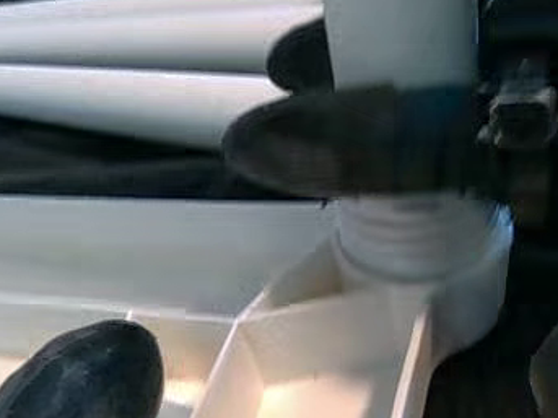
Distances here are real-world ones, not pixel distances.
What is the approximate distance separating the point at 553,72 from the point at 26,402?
5.11 inches

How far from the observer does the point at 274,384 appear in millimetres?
193

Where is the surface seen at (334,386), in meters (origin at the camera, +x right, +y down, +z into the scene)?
(0.016, 0.052, 0.189)

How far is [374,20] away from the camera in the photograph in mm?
160

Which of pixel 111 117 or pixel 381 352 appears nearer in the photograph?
pixel 381 352

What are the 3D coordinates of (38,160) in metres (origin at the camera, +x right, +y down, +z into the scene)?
(-0.130, -0.026, 0.363)

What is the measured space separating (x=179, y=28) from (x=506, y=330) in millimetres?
241

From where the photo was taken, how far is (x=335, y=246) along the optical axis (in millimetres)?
204

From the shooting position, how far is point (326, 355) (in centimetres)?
19.0

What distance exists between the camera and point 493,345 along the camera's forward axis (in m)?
0.190

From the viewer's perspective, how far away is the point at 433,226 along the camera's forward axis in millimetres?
181

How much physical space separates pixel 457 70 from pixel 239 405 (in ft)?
0.344

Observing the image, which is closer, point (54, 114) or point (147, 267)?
point (147, 267)

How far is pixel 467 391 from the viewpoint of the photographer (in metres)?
0.179

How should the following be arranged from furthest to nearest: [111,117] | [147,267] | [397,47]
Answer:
1. [111,117]
2. [147,267]
3. [397,47]

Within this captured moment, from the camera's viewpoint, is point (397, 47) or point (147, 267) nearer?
point (397, 47)

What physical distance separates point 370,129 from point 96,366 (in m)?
0.101

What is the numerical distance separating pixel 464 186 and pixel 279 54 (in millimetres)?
80

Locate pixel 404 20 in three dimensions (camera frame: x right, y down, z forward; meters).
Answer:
(0.029, -0.044, 0.157)

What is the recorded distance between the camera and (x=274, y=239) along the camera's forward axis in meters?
0.218

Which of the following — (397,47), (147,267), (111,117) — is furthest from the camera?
(111,117)

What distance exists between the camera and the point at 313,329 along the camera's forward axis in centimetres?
18.6
